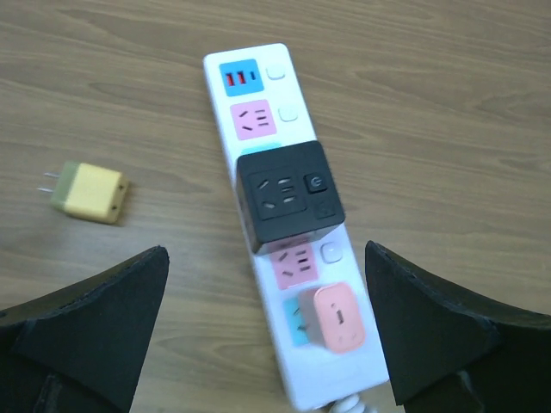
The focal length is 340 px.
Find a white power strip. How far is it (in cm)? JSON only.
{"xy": [251, 81], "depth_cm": 29.7}
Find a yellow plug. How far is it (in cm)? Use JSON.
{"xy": [89, 193], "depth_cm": 26.0}
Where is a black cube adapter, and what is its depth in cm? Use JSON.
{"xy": [289, 201], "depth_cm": 21.3}
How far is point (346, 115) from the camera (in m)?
0.335
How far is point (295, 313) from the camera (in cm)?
25.2
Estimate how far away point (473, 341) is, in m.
0.067
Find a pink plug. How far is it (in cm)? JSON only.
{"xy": [330, 309], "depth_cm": 21.3}
